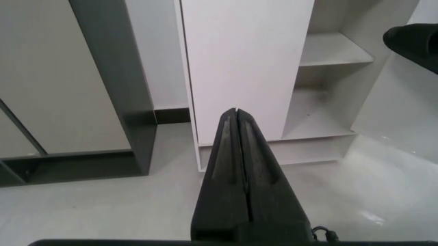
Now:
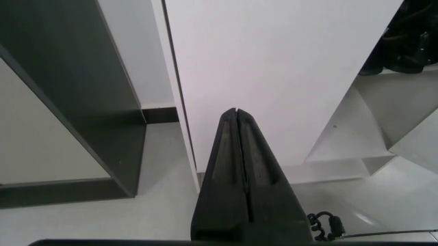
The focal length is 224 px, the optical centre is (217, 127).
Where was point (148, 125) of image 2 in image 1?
[158, 125]
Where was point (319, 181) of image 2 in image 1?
[300, 162]
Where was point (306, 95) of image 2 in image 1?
[272, 71]
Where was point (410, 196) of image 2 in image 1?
[378, 174]
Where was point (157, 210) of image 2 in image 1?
[166, 186]
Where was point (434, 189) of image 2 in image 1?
[398, 168]
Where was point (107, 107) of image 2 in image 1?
[132, 96]
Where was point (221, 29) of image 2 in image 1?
[213, 22]
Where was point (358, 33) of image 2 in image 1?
[294, 25]
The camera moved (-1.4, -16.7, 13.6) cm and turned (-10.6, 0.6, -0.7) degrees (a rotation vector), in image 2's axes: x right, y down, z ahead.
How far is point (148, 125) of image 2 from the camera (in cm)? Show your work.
In image 1: (158, 125)
Lens distortion: small
Without the rotation = (158, 125) rotated by (10.6, -0.6, 0.7) degrees = (155, 82)
Disparity in y = 82 - 125 = -43 px
Pixels from centre = 82 - 127 = -45 px
Depth = (focal length * move down - pixels from centre * move ahead) / disparity = (224 * (-16.7) - (-45) * 13.6) / (-43) = (-3740.8 - (-612)) / (-43) = -3128.8 / (-43) = 72.8 cm
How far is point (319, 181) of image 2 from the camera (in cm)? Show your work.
In image 1: (300, 162)
Lens distortion: small
Without the rotation = (300, 162) rotated by (10.6, -0.6, 0.7) degrees = (296, 121)
Disparity in y = 121 - 181 = -60 px
Pixels from centre = 121 - 127 = -6 px
Depth = (focal length * move down - pixels from centre * move ahead) / disparity = (224 * (-16.7) - (-6) * 13.6) / (-60) = (-3740.8 - (-81.6)) / (-60) = -3659.2 / (-60) = 61.0 cm
